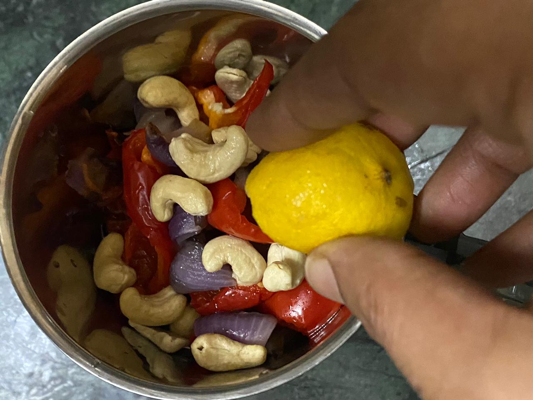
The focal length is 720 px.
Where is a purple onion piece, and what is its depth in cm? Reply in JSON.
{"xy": [237, 327], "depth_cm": 22.6}
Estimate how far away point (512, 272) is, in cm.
23.2
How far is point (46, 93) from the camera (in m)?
0.21
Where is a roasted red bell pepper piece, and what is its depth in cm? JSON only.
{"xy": [141, 206], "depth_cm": 23.5}
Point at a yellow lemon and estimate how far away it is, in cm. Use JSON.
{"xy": [333, 189], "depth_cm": 19.1}
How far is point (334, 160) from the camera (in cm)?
19.4
